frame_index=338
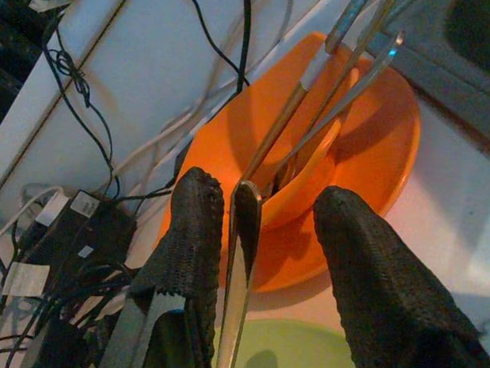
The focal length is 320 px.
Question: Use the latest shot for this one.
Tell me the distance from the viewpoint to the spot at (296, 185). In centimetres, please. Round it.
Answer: 15 centimetres

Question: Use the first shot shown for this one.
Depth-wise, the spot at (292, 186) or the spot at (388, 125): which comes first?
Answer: the spot at (292, 186)

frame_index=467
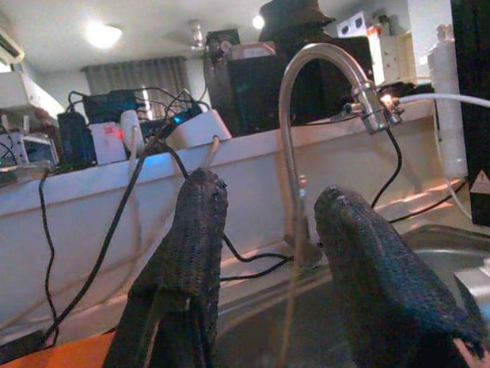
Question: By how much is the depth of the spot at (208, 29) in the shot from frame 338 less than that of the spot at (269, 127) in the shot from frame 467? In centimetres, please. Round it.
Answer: 25 centimetres

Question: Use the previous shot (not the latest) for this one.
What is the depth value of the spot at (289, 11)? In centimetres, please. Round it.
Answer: 36 centimetres

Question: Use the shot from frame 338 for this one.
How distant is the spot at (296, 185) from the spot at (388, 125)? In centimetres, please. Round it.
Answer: 10 centimetres

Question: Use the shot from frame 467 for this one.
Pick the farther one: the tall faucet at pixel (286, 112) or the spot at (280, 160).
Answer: the spot at (280, 160)

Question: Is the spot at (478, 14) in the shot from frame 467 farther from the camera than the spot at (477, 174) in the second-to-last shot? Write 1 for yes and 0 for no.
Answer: 1

